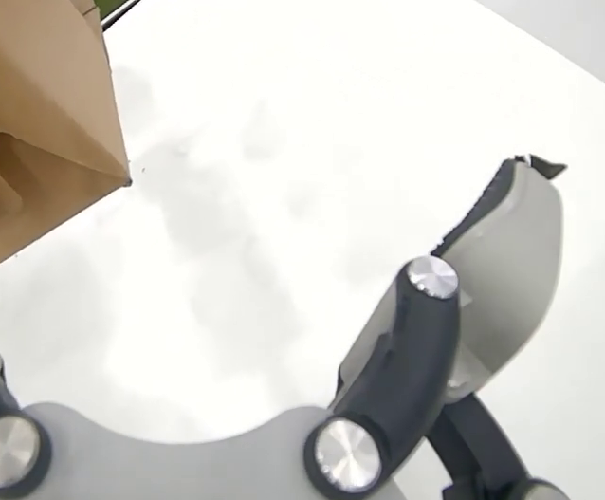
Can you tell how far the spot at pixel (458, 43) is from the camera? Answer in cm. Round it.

39 centimetres

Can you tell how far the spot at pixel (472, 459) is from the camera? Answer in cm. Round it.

9 centimetres

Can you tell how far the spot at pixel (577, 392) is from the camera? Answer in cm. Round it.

34 centimetres

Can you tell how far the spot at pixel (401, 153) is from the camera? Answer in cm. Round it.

39 centimetres

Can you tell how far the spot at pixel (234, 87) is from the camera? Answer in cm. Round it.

44 centimetres

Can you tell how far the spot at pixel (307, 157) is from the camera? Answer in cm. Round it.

41 centimetres

